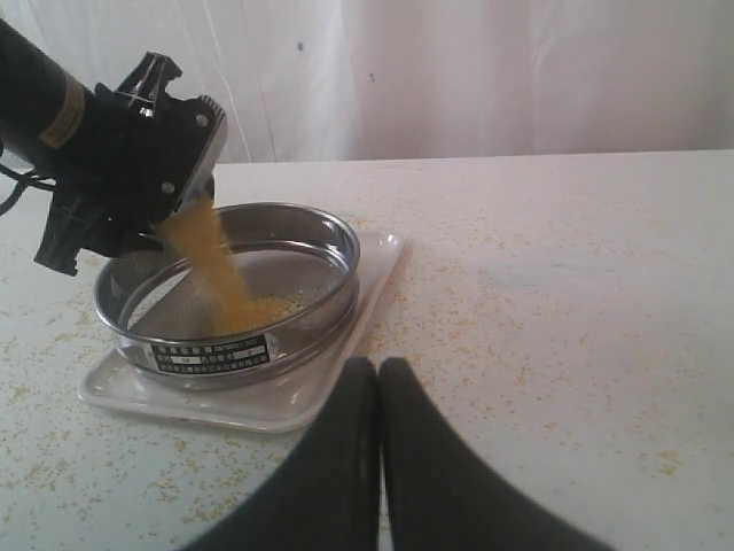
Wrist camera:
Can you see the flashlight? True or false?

false

